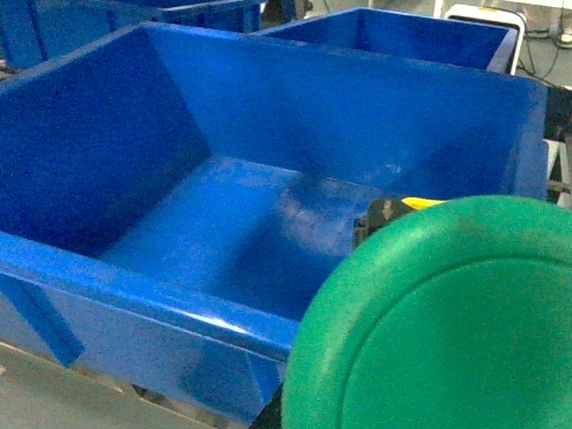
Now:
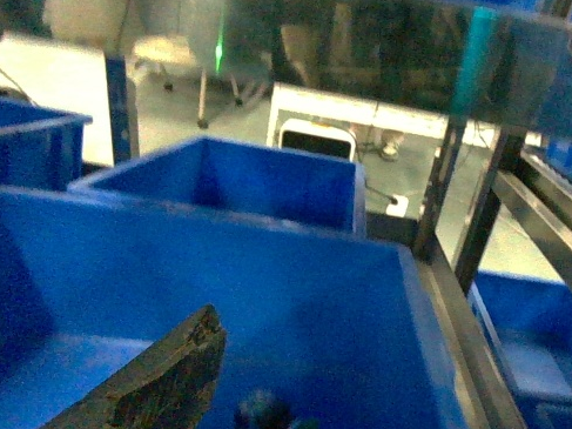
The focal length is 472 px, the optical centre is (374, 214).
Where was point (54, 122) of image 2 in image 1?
[236, 0]
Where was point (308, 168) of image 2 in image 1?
[459, 36]
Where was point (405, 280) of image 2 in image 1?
[526, 108]
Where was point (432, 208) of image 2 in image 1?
out of view
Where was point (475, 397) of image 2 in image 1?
out of view
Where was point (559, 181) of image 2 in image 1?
out of view
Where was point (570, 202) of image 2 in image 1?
out of view
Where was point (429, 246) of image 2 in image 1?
out of view
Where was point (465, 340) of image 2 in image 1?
out of view
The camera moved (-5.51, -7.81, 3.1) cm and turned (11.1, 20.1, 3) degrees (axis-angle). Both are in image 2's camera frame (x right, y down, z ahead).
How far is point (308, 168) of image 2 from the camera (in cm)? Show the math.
In image 1: (459, 36)
Lens distortion: small
Without the rotation = (459, 36) rotated by (-11.1, -20.1, -3) degrees = (284, 135)
Disparity in y = 135 - 168 = -33 px
Pixels from centre = 135 - 214 = -79 px
Depth = (focal length × move down - pixels from centre × move ahead) / disparity = (472 × (-7.81) - (-79) × 3.1) / (-33) = (-3686.32 - (-244.9)) / (-33) = -3441.42 / (-33) = 104.3 cm
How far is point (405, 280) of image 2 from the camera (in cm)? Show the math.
In image 1: (526, 108)
Lens distortion: small
Without the rotation = (526, 108) rotated by (-11.1, -20.1, -3) degrees = (351, 202)
Disparity in y = 202 - 280 = -78 px
Pixels from centre = 202 - 214 = -12 px
Depth = (focal length × move down - pixels from centre × move ahead) / disparity = (472 × (-7.81) - (-12) × 3.1) / (-78) = (-3686.32 - (-37.2)) / (-78) = -3649.12 / (-78) = 46.8 cm
